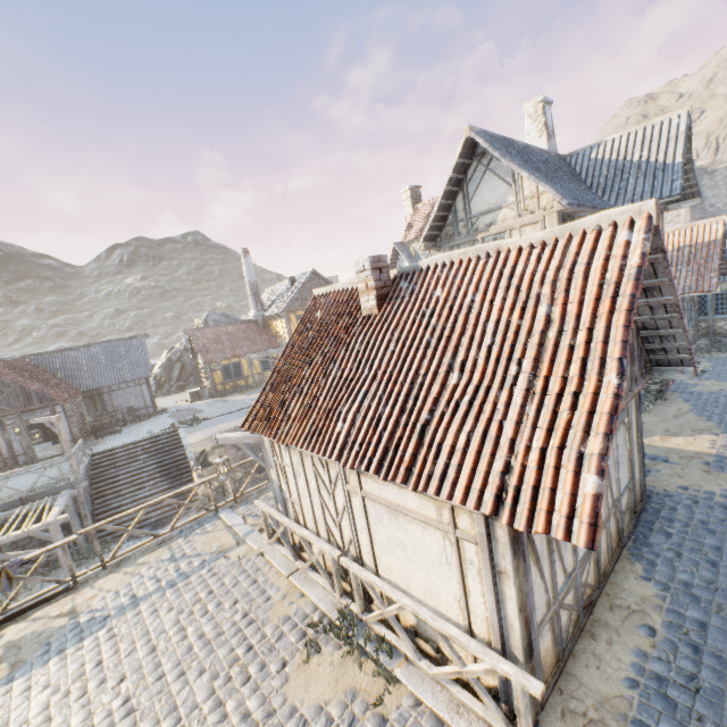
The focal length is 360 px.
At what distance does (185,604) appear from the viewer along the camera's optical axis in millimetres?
7566

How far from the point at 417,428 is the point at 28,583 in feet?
62.9

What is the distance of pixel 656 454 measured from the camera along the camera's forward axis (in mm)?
9961

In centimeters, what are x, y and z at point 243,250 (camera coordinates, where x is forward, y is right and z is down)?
(3291, -1085, -1023)

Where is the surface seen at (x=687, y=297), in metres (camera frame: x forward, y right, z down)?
(17.59, 15.70, -3.22)

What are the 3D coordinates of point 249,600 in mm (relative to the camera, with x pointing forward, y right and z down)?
(7375, -2316, 4805)

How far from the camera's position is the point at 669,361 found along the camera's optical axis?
704 cm

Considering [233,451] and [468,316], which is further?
[233,451]

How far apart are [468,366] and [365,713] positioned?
498cm

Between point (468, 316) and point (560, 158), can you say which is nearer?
point (468, 316)

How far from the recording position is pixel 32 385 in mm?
19422

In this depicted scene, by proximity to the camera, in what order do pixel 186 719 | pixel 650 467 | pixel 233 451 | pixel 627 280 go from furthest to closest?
pixel 233 451 > pixel 650 467 > pixel 186 719 > pixel 627 280

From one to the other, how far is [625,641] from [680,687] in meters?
0.72

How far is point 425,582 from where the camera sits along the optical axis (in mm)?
5293

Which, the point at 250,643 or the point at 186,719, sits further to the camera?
the point at 250,643

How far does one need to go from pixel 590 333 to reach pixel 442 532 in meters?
3.09

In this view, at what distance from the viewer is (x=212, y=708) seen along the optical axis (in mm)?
5398

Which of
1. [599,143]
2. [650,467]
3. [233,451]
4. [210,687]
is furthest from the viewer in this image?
[233,451]

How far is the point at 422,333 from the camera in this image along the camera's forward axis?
6.32m

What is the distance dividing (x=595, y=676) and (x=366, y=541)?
3.56 meters

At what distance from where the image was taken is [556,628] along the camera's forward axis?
4992mm

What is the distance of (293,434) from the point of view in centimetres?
724

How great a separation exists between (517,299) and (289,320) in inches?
1035
